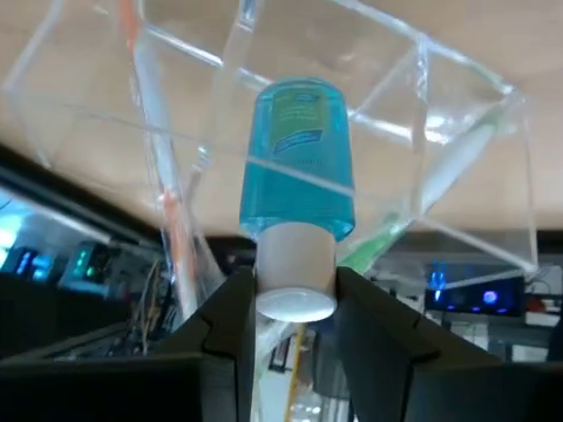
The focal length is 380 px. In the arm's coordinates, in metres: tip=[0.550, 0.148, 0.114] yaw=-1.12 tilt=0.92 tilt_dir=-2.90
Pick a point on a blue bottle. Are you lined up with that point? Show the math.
Blue bottle: at (298, 158)
Spot straight below the gripper: (330, 140)
Offset right in the image ≈ -0.009 m
Offset up in the image ≈ 0.007 m (measured parallel to the ground, though from here the point appears below the landing spot)
Image right, in the arm's axes = (cos(yaw), sin(yaw)) = (cos(-1.12), sin(-1.12)) = (0.436, -0.900)
Image up, in the arm's axes = (-sin(yaw), cos(yaw)) = (0.900, 0.436)
Move = offset right × image right + offset up × image up = -0.009 × (0.436, -0.900) + 0.007 × (0.900, 0.436) = (0.002, 0.011) m
Target = tip + move = (0.550, 0.148) + (0.002, 0.011) = (0.552, 0.159) m
Length of the move = √(0.002² + 0.011²) = 0.011 m
Lined up (within 0.02 m)? 0.011 < 0.02, so yes
